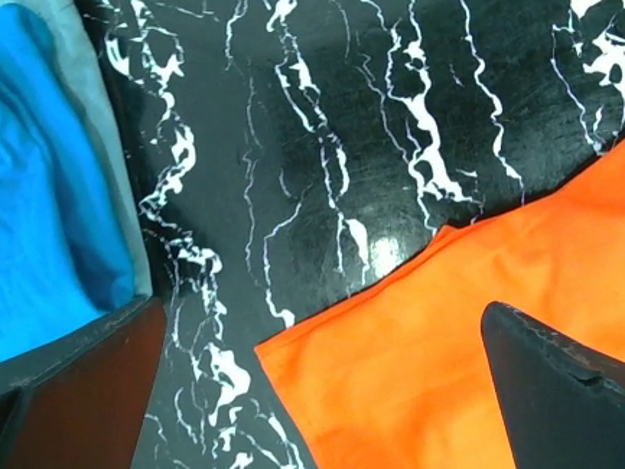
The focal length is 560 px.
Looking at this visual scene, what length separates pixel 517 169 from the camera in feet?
0.98

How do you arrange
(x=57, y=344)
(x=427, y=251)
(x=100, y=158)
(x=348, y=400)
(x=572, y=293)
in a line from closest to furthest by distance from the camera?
(x=57, y=344)
(x=572, y=293)
(x=427, y=251)
(x=348, y=400)
(x=100, y=158)

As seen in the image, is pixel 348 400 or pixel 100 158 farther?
pixel 100 158

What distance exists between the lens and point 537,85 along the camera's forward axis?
28.9cm

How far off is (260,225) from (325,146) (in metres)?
0.07

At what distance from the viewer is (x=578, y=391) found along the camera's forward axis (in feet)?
0.30

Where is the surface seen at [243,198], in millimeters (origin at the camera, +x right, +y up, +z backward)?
(-43, 22, -353)

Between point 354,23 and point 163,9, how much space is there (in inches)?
4.83

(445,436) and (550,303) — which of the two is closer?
(550,303)

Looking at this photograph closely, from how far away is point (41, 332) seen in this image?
0.32 m

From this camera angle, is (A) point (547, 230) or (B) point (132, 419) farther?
(A) point (547, 230)

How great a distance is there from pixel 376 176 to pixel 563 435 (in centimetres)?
23.6

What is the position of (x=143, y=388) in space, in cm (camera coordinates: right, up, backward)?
(-4.1, -3.7, -13.6)

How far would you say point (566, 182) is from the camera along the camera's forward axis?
292mm

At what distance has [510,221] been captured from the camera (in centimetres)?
28.6

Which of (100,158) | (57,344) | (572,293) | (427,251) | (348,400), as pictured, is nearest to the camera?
(57,344)

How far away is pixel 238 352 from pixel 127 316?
251 millimetres

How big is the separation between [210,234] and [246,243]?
0.03 m

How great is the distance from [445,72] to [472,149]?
4.4cm

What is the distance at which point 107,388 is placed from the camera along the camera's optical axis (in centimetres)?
11.4

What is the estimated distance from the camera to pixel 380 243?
1.080 ft

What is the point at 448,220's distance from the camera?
314mm

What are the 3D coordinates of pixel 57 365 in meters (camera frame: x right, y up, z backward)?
(-0.044, -0.022, -0.097)
